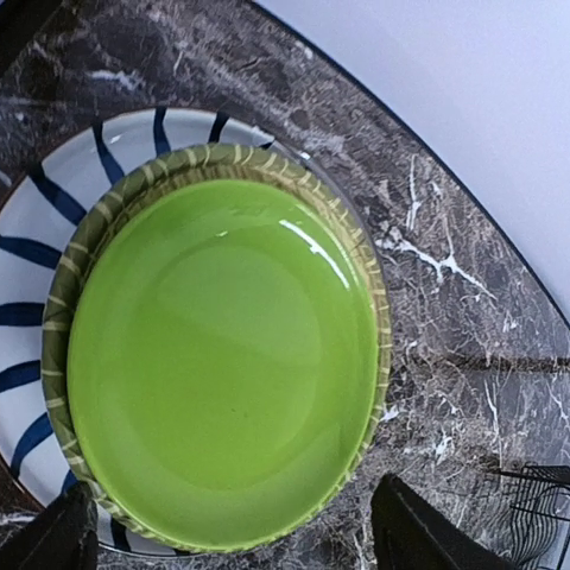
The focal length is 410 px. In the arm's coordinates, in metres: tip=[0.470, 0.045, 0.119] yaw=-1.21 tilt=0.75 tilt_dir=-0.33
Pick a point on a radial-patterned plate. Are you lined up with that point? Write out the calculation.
Radial-patterned plate: pixel (11, 273)
Spot straight below the gripper: (160, 453)
Gap right in the picture: about -0.053 m
Gap up in the picture: about 0.065 m
Picture right, in the arm's axes = (cos(yaw), sin(yaw)) = (cos(-1.21), sin(-1.21)) = (0.353, -0.936)
Picture up, in the arm's axes = (-sin(yaw), cos(yaw)) = (0.936, 0.353)
Move = gap right * picture right + gap up * picture up = -0.053 * (0.353, -0.936) + 0.065 * (0.936, 0.353) = (0.042, 0.073) m
Goal = tip + move = (0.470, 0.045) + (0.042, 0.073) = (0.512, 0.118) m
Distance to move = sqrt(0.042^2 + 0.073^2) = 0.084 m
Lined up (within 0.02 m)? 0.084 >= 0.02, so no
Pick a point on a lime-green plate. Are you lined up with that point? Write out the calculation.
Lime-green plate: pixel (223, 356)
Spot straight below the gripper: (160, 453)
Gap right in the picture: about 0.027 m
Gap up in the picture: about 0.036 m
Picture right, in the arm's axes = (cos(yaw), sin(yaw)) = (cos(-1.21), sin(-1.21)) = (0.353, -0.936)
Picture up, in the arm's axes = (-sin(yaw), cos(yaw)) = (0.936, 0.353)
Move = gap right * picture right + gap up * picture up = 0.027 * (0.353, -0.936) + 0.036 * (0.936, 0.353) = (0.043, -0.013) m
Goal = tip + move = (0.470, 0.045) + (0.043, -0.013) = (0.513, 0.032) m
Distance to move = sqrt(0.043^2 + (-0.013)^2) = 0.045 m
Lined up (within 0.02 m)? 0.045 >= 0.02, so no
